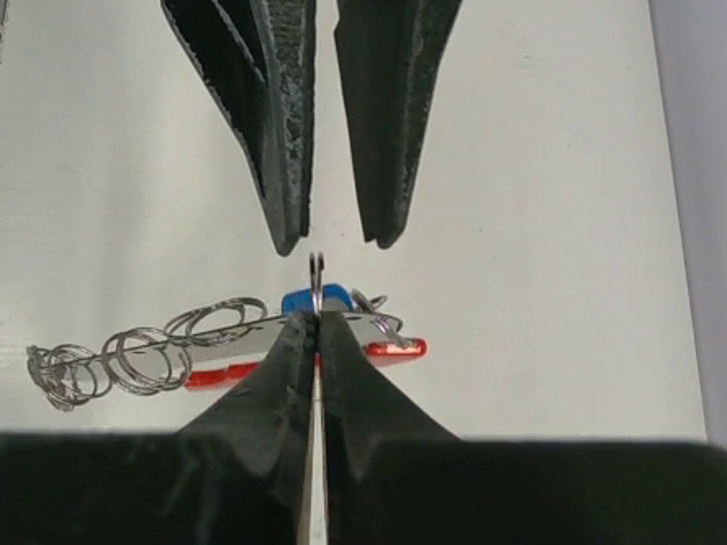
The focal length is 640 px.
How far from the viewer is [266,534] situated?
0.172ft

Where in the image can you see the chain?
(126, 354)

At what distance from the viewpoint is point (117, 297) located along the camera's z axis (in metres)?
0.396

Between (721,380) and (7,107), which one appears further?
(721,380)

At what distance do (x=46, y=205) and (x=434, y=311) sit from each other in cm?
30.4

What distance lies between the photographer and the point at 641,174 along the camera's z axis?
0.728 m

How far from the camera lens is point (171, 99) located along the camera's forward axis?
0.439m

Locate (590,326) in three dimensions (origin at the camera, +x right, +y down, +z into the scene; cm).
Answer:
(21.9, 5.2, 63.2)

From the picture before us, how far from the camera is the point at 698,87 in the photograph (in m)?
0.770

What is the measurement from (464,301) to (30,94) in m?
0.366

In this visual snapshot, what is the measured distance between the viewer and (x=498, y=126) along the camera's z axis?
2.024 feet

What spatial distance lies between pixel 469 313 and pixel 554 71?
303 mm

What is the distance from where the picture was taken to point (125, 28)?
0.430 metres

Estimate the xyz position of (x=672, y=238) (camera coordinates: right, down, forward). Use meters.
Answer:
(0.348, -0.040, 0.737)

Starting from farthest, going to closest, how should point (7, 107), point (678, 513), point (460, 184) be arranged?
point (460, 184) → point (7, 107) → point (678, 513)

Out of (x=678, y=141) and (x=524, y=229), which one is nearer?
(x=524, y=229)

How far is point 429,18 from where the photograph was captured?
127 millimetres

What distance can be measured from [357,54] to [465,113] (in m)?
0.464
